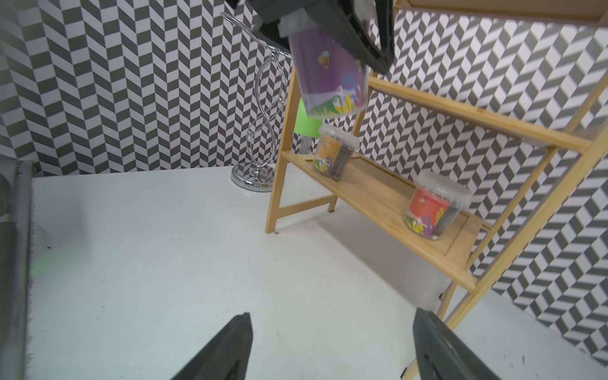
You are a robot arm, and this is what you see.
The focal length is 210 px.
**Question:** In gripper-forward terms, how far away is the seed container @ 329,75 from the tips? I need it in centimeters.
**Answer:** 10.7

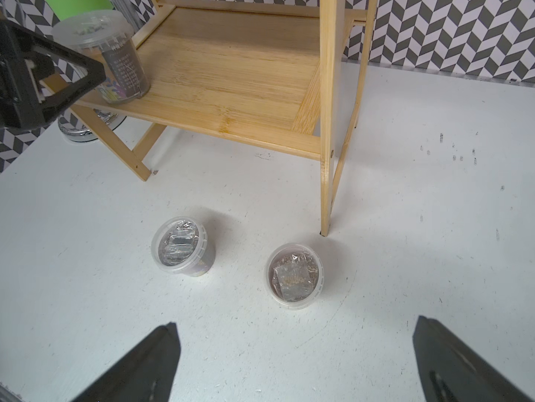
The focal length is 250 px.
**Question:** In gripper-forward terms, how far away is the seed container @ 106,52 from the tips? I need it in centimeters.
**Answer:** 21.4

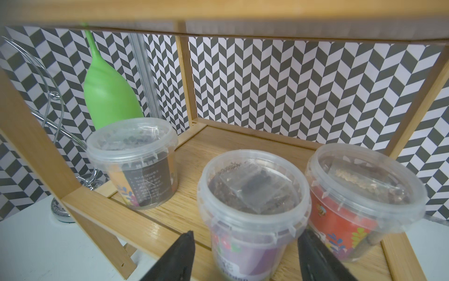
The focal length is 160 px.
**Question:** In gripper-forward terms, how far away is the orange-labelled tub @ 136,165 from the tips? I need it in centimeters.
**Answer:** 4.2

